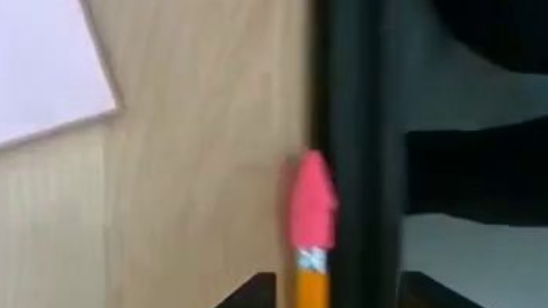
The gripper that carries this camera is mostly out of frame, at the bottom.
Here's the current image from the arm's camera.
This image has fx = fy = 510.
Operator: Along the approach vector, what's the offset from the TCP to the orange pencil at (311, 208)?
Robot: Approximately 2.1 cm.
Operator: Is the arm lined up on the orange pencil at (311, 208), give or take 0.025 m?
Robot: Yes.
